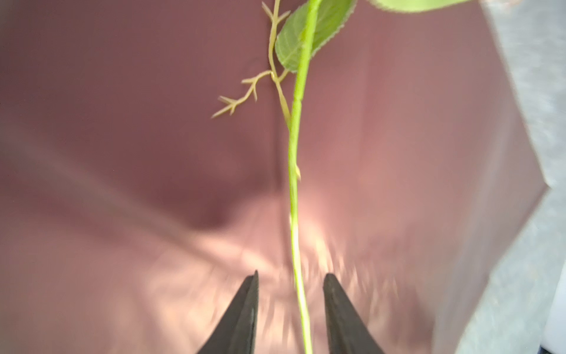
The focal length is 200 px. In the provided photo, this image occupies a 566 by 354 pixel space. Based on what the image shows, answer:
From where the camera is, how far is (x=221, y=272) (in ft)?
0.420

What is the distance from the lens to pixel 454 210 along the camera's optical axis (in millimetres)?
196

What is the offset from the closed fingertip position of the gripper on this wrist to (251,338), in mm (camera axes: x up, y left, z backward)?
(-20, 15, 3)

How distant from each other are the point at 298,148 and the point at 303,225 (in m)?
0.052

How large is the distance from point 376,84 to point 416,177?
0.084 meters

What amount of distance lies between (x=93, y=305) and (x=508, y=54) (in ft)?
1.173

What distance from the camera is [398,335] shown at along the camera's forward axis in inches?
8.08

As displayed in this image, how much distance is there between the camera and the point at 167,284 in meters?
0.118

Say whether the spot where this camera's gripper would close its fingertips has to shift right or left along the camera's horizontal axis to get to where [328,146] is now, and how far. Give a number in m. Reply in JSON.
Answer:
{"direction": "right", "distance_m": 0.031}

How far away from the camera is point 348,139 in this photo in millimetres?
141

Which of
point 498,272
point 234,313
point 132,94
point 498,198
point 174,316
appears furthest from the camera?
point 498,272

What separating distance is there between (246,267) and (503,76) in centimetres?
27.2

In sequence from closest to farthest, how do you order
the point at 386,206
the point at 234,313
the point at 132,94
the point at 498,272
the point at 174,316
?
1. the point at 234,313
2. the point at 132,94
3. the point at 174,316
4. the point at 386,206
5. the point at 498,272

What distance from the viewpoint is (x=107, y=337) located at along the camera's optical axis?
0.113 meters

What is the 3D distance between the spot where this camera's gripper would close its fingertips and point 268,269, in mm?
48

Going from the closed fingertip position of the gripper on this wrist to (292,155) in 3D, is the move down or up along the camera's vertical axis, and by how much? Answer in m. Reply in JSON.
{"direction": "up", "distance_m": 0.061}

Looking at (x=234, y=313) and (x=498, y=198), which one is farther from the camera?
(x=498, y=198)

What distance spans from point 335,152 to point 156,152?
0.355ft

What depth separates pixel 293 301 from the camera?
0.152 m

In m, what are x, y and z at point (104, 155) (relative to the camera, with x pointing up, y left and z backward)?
(0.008, 0.088, -0.097)

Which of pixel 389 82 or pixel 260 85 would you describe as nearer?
pixel 260 85

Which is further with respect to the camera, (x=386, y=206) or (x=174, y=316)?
(x=386, y=206)

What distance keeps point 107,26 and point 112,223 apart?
3.45 inches

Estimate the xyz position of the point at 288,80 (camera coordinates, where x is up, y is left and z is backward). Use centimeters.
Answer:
(5.2, -0.2, -11.9)

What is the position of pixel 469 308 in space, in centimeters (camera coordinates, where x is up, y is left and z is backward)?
(-15.4, -22.6, -24.2)

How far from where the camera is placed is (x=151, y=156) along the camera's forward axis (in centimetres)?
10.3

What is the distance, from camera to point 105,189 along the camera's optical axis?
0.100m
